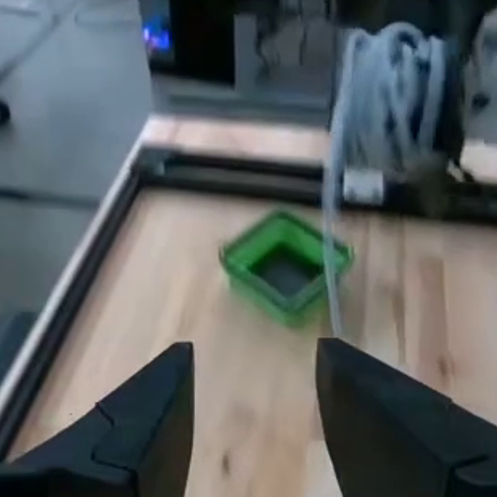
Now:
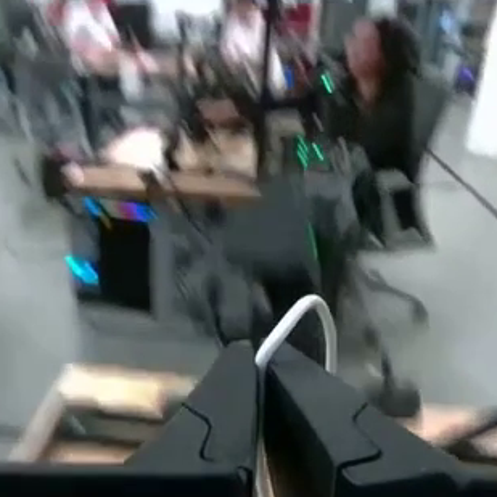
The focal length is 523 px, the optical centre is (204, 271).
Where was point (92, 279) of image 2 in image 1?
[167, 48]
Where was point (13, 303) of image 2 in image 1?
[87, 78]
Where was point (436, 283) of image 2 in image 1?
out of view
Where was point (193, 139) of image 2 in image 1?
out of view
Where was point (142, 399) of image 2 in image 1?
[227, 145]
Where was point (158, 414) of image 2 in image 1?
[245, 159]
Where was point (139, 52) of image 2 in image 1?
out of view
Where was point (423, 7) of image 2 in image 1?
out of view
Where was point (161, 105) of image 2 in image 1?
out of view
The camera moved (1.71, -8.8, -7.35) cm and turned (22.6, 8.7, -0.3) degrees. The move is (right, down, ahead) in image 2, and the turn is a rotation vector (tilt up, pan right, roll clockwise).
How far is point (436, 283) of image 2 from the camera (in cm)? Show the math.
In image 1: out of view, so can't triangulate
Depth by eye ≈ 297.9 cm
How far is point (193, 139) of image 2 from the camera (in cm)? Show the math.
In image 1: out of view, so can't triangulate
Depth by eye ≈ 271.7 cm
